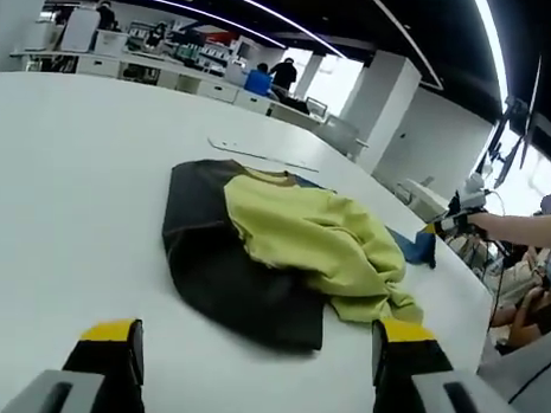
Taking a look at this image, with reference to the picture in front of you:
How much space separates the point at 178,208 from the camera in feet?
0.787

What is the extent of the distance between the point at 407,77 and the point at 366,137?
1427mm

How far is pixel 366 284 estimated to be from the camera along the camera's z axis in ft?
0.760

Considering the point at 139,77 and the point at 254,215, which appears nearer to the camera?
the point at 254,215

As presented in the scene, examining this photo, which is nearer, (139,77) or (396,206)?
(396,206)

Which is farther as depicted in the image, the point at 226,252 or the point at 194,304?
the point at 226,252

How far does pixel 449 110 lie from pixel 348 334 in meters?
5.336

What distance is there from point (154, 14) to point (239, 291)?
684.7 centimetres

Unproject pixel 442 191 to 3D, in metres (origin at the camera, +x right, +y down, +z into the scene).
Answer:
(3.175, -0.325, 3.970)

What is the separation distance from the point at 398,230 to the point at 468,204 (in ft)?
0.617

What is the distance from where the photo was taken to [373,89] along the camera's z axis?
3894 mm

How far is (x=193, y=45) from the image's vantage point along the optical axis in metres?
4.757

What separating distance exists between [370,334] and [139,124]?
0.512 m

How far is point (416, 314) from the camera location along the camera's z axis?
0.844ft

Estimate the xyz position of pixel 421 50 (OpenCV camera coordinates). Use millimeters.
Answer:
(2397, -2518, 2929)

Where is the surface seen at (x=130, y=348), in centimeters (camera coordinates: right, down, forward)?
(-5.4, 5.4, 7.1)

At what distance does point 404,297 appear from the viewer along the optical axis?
0.265 meters

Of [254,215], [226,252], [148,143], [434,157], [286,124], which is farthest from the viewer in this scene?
[434,157]

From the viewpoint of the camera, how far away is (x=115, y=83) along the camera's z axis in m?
0.672

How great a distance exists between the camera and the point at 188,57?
4849mm

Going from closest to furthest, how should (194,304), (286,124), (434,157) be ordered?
(194,304)
(286,124)
(434,157)

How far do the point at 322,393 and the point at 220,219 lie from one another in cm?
18.3

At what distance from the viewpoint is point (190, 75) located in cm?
205.9
